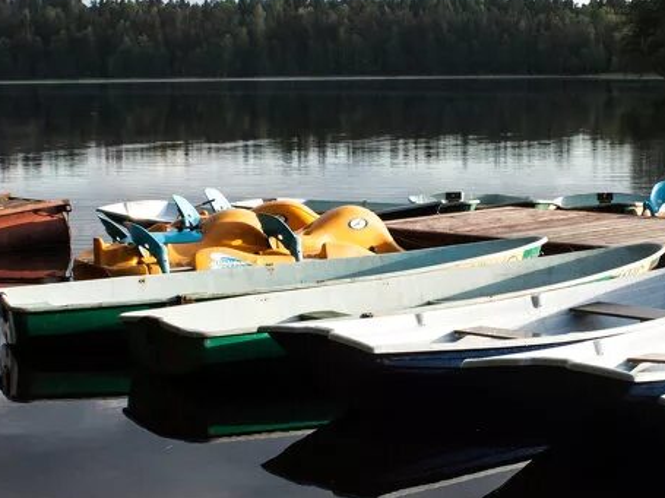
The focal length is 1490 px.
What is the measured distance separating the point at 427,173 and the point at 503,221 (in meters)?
21.6

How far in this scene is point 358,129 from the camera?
60651mm

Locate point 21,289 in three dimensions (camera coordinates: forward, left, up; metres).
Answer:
(13.11, 2.62, -0.36)

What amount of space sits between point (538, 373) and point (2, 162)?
36.8m

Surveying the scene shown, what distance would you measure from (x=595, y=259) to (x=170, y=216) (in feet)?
28.7

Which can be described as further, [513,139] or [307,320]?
[513,139]

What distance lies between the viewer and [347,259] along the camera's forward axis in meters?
13.8

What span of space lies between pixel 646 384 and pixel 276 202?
34.3 ft

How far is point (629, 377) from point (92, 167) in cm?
3514

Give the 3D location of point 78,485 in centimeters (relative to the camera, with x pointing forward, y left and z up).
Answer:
(981, 162, -153)

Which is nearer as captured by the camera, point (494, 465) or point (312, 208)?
point (494, 465)

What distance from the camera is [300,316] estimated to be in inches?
473

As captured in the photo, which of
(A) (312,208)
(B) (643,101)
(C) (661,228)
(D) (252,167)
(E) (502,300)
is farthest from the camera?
(B) (643,101)

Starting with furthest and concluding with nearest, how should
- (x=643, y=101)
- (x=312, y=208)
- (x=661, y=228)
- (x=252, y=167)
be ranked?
(x=643, y=101), (x=252, y=167), (x=312, y=208), (x=661, y=228)

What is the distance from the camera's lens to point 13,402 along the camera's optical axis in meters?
12.3

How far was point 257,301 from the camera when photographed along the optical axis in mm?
12226

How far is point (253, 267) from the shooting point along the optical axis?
13.9 m

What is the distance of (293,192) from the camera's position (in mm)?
34583

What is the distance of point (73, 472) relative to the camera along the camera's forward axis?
10127 millimetres

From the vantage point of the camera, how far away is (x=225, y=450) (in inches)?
417

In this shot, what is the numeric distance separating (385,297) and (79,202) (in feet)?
68.9

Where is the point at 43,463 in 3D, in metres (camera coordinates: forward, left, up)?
(10.37, 1.94, -1.46)

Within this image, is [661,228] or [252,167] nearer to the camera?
[661,228]
